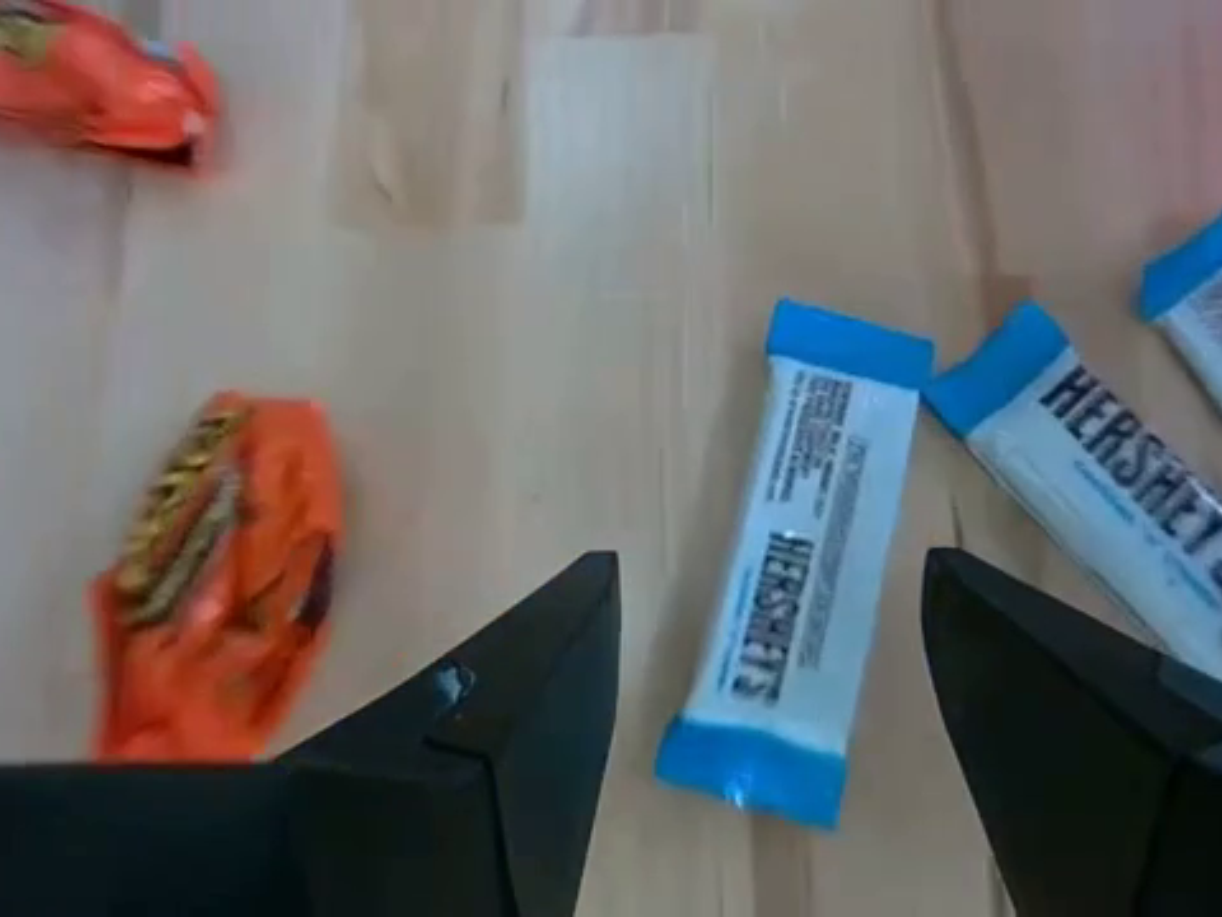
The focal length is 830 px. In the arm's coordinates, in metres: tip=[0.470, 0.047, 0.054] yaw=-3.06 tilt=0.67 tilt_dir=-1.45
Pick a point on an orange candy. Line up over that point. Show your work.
Orange candy: pixel (212, 574)
Spot straight below the gripper: (777, 633)
Offset right in the picture ~ -0.094 m
Offset up in the picture ~ 0.007 m
Picture right, in the arm's axes = (cos(yaw), sin(yaw)) = (cos(-3.06), sin(-3.06)) = (-0.997, -0.082)
Picture up, in the arm's axes = (-sin(yaw), cos(yaw)) = (0.082, -0.997)
Move = offset right * picture right + offset up * picture up = -0.094 * (-0.997, -0.082) + 0.007 * (0.082, -0.997) = (0.094, 0.001) m
Goal = tip + move = (0.470, 0.047) + (0.094, 0.001) = (0.564, 0.048) m
Length of the move = sqrt(0.094**2 + 0.001**2) = 0.094 m
Lined up to begin with (within 0.02 m)? 0.094 >= 0.02, so no
